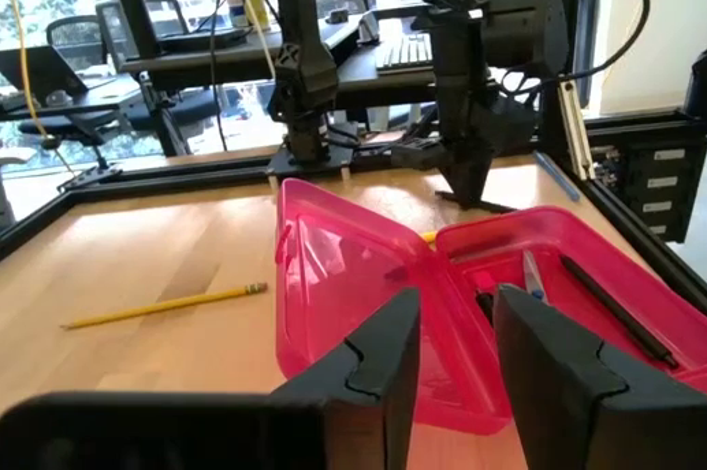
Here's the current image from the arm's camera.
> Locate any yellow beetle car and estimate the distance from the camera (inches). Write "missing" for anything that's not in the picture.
missing
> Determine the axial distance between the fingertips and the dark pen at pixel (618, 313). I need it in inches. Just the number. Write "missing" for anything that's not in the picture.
8.0
